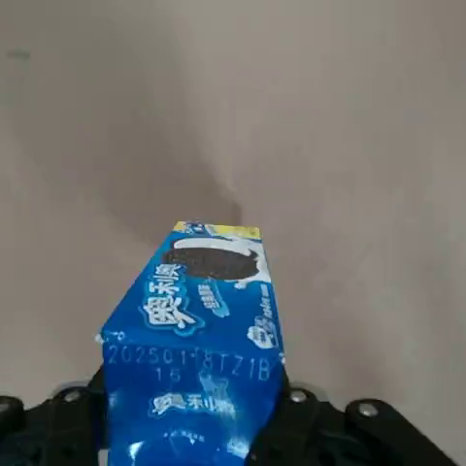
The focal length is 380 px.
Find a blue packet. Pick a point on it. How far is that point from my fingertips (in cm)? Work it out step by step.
Where the fingertips would meet: at (198, 360), depth: about 15.6 cm
Blue packet: at (193, 344), depth: about 10.6 cm
Ahead = object depth - fingertip depth = 10.6 - 15.6 = -5.0 cm
Right of the fingertips: about 0.1 cm
Down from the fingertips: about -2.1 cm
Distance = sqrt(ahead^2 + right^2 + down^2) = sqrt((-5.0)^2 + 0.1^2 + (-2.1)^2) = 5.4 cm
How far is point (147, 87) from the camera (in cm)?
29.6
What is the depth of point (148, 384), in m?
0.108
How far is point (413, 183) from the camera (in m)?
0.298
